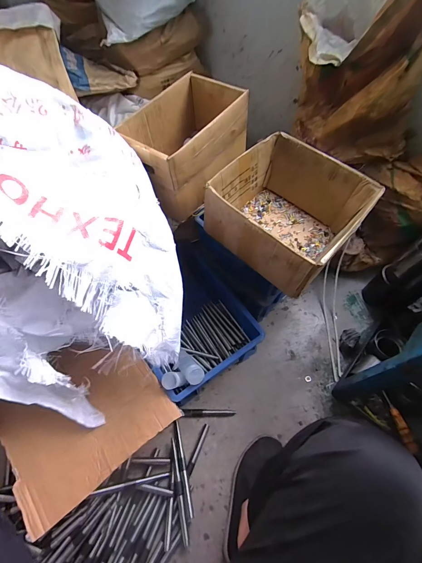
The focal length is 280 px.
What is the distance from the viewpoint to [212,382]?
0.839 m

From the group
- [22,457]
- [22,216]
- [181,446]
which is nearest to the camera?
[22,216]

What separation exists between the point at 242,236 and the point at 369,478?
448mm

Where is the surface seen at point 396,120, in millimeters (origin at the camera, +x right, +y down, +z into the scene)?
(555, -479, 848)

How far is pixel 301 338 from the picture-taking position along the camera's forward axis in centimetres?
91.9

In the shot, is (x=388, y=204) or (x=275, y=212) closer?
(x=275, y=212)

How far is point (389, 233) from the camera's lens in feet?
3.055

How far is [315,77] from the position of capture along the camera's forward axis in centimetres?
86.5

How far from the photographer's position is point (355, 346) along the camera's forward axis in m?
0.865

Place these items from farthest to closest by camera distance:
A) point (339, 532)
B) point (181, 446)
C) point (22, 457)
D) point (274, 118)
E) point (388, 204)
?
point (274, 118), point (388, 204), point (181, 446), point (22, 457), point (339, 532)

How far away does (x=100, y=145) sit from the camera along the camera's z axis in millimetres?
582

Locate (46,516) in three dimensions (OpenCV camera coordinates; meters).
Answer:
(-0.332, 0.475, 0.575)

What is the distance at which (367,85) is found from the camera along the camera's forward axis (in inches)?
31.39

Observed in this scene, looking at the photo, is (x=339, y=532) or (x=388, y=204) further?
(x=388, y=204)

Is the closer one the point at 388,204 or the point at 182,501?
the point at 182,501

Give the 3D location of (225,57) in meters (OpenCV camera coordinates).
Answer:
(0.062, -0.943, 1.196)

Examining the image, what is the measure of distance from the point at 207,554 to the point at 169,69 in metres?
1.585

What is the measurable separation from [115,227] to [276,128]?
103.8 cm

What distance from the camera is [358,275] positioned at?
99.2 centimetres

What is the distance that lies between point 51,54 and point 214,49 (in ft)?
2.117

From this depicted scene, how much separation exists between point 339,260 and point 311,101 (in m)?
0.566

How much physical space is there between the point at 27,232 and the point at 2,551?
14.26 inches

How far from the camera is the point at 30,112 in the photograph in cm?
53.7
